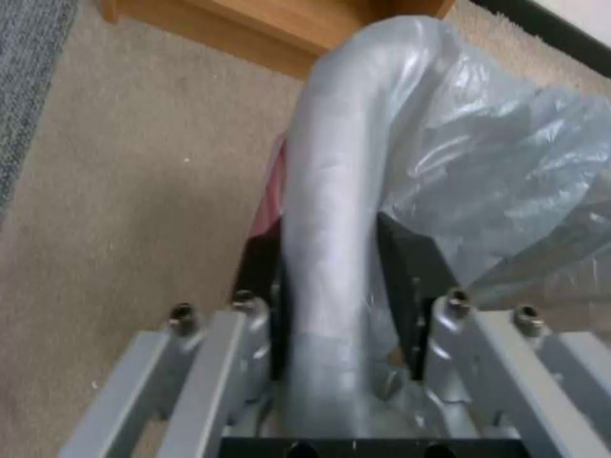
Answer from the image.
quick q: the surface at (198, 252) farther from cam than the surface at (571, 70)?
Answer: no
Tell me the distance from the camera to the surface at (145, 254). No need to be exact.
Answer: 33 centimeters
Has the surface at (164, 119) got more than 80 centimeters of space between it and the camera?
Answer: no
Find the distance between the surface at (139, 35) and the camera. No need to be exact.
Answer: 39 centimeters
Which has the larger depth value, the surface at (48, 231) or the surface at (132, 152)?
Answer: the surface at (132, 152)
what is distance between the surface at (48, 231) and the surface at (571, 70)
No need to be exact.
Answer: 112 centimeters
